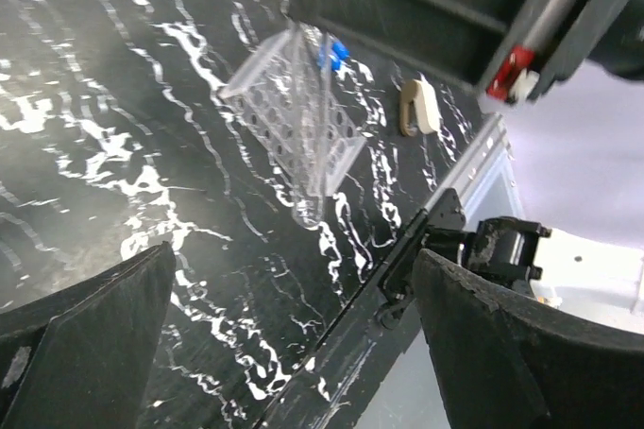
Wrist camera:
the perforated rack seen at x=278, y=91 left or right of hand ... left
remaining end effector advance to the perforated rack seen at x=278, y=91 (inches) ... 9.6
